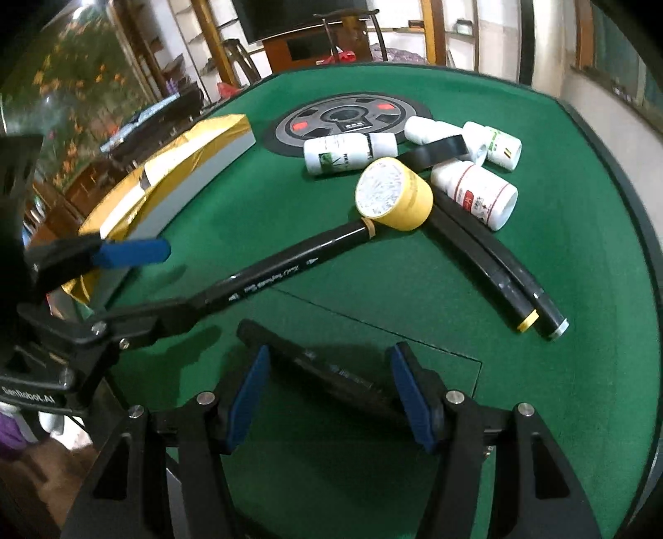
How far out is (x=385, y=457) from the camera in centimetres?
9.7

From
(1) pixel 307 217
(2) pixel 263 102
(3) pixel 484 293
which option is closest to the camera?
(3) pixel 484 293

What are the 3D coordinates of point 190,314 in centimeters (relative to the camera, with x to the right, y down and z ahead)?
(-6.7, 1.7, 10.8)

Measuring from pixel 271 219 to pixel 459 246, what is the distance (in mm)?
144

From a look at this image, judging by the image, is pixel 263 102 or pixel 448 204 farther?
pixel 263 102

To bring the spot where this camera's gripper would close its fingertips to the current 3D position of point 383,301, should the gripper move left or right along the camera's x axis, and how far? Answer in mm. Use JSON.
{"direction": "right", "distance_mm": 30}

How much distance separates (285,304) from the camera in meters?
0.156

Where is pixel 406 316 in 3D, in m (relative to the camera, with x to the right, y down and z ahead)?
(0.042, 0.021, 0.136)

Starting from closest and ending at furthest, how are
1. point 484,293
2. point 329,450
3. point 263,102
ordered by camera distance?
point 329,450, point 484,293, point 263,102

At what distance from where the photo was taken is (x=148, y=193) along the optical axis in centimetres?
19.3

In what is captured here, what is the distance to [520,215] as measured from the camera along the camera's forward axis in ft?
0.514

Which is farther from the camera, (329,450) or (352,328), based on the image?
(352,328)

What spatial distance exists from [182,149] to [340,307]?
39.9cm

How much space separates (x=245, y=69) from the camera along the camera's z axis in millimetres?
1025

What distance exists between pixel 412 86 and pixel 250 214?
0.397m

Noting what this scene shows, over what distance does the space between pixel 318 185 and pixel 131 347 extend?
0.622 ft

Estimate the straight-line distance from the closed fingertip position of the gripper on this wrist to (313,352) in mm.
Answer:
12

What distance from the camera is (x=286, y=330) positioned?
146mm

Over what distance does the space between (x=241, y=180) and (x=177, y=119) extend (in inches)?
71.54

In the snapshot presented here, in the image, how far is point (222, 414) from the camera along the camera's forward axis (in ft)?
0.224

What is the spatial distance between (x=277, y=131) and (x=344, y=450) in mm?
363

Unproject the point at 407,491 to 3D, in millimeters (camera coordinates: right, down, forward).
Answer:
(36, 101, 85)

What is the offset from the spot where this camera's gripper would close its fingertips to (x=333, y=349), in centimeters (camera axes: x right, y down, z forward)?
(0.1, 0.1, 0.5)

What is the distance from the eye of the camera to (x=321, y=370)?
115 millimetres

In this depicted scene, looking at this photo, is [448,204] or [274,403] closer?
[274,403]

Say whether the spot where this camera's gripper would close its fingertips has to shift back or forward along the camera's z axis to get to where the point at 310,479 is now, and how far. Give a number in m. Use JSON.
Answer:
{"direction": "back", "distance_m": 0.033}

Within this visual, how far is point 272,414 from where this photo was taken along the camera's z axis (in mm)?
120
